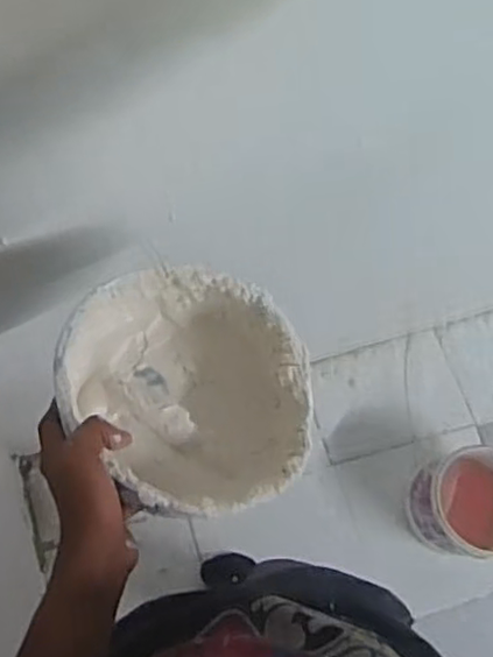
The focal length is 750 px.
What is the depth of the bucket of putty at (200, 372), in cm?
56.9
